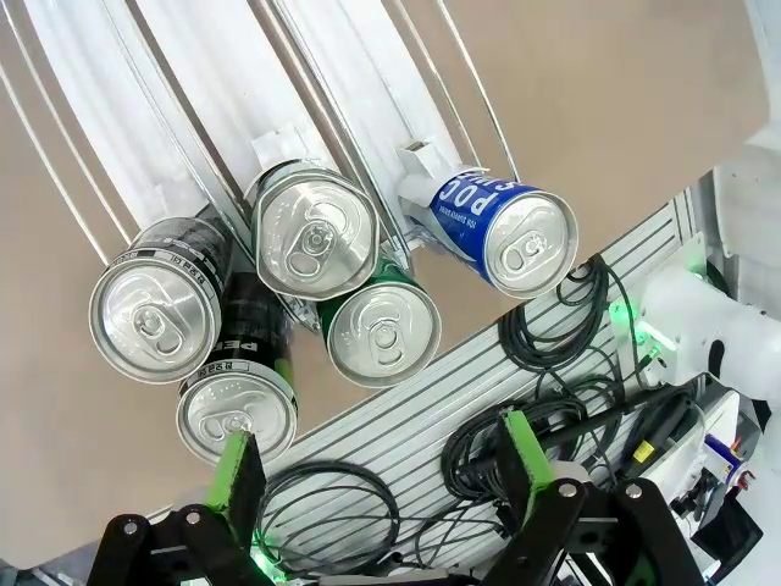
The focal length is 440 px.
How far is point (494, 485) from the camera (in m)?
0.61
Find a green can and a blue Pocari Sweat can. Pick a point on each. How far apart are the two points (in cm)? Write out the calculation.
Green can: at (383, 326), depth ≈ 18.8 cm
Blue Pocari Sweat can: at (514, 231), depth ≈ 18.9 cm
Gap in the image plane ≈ 7.1 cm
Depth gap = 18.9 - 18.8 = 0.1 cm
Straight-line distance = sqrt(gap in the image plane^2 + depth gap^2) = sqrt(7.1^2 + 0.1^2) = 7.1 cm
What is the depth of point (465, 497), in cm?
63.4
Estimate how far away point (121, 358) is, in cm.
15.6
